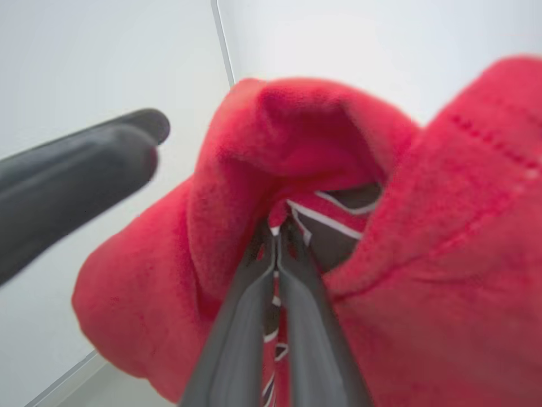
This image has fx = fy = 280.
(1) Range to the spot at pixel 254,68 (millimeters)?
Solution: 842 mm
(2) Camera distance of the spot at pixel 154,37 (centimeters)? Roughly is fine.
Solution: 67 cm
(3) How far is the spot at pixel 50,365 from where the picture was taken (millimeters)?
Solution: 617 mm
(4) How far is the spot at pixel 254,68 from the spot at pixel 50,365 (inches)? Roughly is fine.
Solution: 37 in
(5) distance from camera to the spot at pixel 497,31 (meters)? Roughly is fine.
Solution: 0.51 m
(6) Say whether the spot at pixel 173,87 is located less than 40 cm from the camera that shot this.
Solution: No
